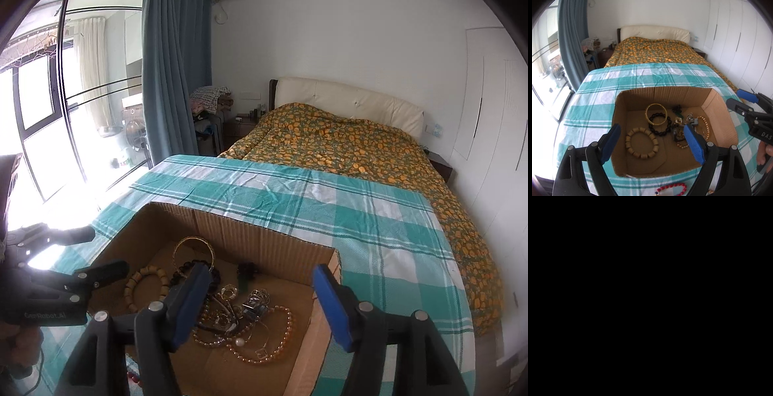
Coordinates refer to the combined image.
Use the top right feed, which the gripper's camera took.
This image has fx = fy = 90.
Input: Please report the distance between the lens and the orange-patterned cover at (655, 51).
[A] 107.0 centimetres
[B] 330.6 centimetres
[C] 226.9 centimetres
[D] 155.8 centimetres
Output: [D] 155.8 centimetres
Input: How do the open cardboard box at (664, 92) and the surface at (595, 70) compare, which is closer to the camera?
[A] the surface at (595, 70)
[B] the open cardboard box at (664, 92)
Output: [B] the open cardboard box at (664, 92)
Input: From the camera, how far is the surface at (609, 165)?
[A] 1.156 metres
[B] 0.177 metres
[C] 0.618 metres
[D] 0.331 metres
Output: [B] 0.177 metres
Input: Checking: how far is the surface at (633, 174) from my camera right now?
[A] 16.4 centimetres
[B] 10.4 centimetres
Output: [A] 16.4 centimetres
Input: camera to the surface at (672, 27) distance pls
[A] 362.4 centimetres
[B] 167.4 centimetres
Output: [B] 167.4 centimetres
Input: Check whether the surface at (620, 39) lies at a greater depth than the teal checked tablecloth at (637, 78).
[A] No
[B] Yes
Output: [B] Yes
